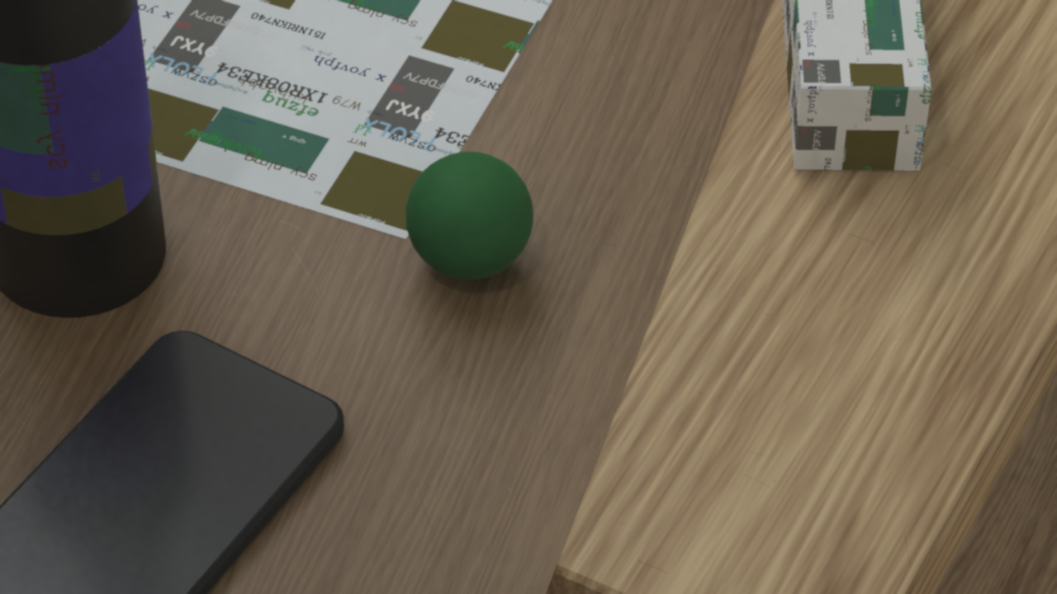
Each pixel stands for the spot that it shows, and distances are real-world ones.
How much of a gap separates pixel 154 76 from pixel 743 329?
23.8cm

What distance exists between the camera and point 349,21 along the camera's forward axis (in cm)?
111.9

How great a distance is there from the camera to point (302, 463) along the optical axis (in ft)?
3.18

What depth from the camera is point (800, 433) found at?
989 millimetres

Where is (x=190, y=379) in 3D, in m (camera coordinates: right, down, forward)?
(-0.109, 0.027, 0.991)

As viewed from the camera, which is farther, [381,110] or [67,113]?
[381,110]

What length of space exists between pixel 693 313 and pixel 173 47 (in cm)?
22.4

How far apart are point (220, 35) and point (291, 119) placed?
0.05 meters

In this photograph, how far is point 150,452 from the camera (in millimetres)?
971

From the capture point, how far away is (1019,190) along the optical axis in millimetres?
1064

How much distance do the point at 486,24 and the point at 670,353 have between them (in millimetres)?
171

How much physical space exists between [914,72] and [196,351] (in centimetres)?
26.1

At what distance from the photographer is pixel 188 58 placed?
1.10m

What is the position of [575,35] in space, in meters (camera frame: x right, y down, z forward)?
(0.017, -0.095, 1.115)

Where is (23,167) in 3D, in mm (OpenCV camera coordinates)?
(-160, -41, 969)

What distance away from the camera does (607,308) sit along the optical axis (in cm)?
102.5

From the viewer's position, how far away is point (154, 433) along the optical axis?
97.6cm

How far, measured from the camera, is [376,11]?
1123 mm

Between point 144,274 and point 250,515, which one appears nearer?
point 250,515

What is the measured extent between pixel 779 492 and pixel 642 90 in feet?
0.62

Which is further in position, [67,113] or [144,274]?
[144,274]
